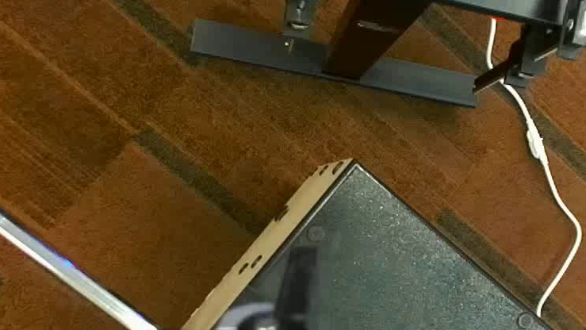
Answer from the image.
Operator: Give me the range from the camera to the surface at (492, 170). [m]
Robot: 1.38
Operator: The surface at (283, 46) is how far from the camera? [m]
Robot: 1.29
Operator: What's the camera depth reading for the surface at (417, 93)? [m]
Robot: 1.31
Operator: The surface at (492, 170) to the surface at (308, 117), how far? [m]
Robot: 0.46
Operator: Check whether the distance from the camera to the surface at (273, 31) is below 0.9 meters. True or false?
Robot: false
